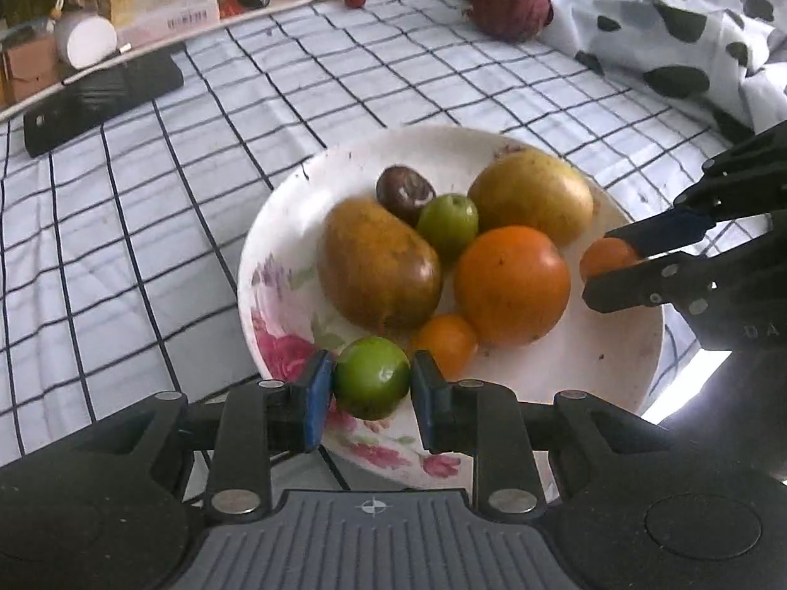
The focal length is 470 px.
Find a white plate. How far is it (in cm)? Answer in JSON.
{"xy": [605, 357], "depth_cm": 20.2}
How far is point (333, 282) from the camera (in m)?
0.202
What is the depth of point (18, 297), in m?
0.223
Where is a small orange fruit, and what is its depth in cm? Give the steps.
Position in the image: (448, 336)
Edges: (422, 327), (470, 359)
Apparent size = sqrt((470 - 422)**2 + (359 - 327)**2) = 58 px
True size ~ 2.4 cm
Distance from the camera = focal length * true size / apparent size = 470 * 2.4 / 58 = 19.4 cm
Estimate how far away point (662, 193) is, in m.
0.293
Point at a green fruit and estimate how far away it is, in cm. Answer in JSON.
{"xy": [371, 370], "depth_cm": 14.2}
